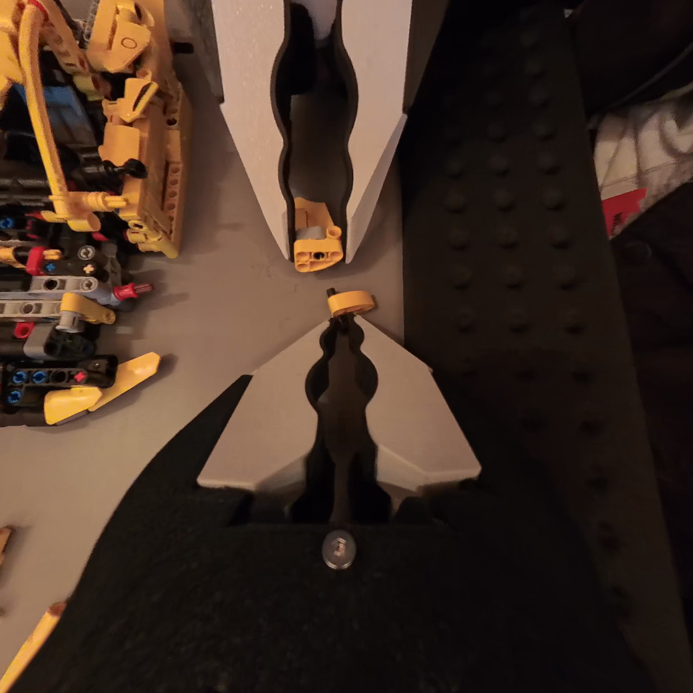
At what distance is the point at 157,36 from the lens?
14.7cm

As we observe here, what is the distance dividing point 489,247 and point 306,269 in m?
0.092

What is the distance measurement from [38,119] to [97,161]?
18 mm

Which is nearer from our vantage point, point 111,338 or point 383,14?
point 383,14

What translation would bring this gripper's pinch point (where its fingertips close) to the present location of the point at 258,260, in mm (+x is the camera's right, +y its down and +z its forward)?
(-49, -34, 10)

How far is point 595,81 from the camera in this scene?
185 mm

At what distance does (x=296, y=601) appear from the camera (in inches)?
1.72

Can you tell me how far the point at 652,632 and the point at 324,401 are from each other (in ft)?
0.487

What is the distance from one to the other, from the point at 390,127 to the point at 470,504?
13.3 centimetres

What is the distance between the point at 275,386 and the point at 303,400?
1.1 centimetres

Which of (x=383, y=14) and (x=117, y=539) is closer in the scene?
(x=117, y=539)

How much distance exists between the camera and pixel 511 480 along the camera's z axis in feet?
0.212

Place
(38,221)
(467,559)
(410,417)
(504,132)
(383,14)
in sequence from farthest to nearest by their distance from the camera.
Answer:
(504,132) → (38,221) → (383,14) → (410,417) → (467,559)

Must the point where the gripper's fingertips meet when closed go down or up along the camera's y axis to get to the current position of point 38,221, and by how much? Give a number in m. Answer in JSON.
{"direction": "up", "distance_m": 0.041}

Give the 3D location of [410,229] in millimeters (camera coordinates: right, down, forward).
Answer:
(35, -64, 158)

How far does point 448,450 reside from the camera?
0.071 meters

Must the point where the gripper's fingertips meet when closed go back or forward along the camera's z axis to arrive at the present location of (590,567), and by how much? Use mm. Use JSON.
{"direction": "back", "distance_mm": 102}

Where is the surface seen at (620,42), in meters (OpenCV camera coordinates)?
(0.158, -0.175, 0.167)

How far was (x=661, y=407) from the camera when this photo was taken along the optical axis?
157 mm

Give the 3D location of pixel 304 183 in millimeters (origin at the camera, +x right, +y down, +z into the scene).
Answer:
(-25, -98, 175)

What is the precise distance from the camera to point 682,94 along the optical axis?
18.2 cm

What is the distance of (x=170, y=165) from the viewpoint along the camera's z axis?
16.4 centimetres

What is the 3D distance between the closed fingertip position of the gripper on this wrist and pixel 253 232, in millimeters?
75

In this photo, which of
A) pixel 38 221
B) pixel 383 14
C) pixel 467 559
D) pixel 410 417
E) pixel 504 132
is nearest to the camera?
pixel 467 559

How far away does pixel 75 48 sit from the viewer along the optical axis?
0.411 feet

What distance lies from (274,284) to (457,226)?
0.101 meters
